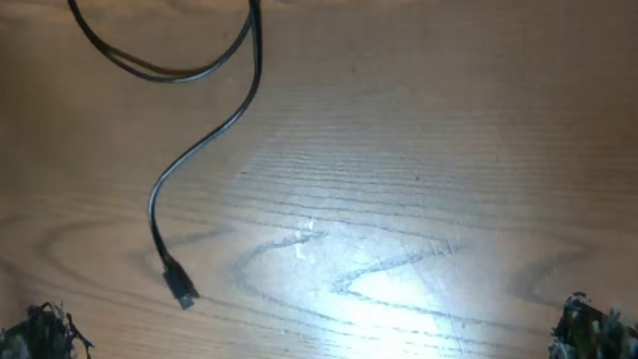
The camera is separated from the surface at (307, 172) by three hundred ninety-one millimetres.
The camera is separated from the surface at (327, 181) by three hundred eighty-nine millimetres.
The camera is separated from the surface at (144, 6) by three hundred eighty-nine millimetres.
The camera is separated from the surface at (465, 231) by three hundred seventy-four millimetres.
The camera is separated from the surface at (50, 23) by four hundred twelve millimetres.
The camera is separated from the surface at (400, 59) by three hundred fifty-four millimetres.
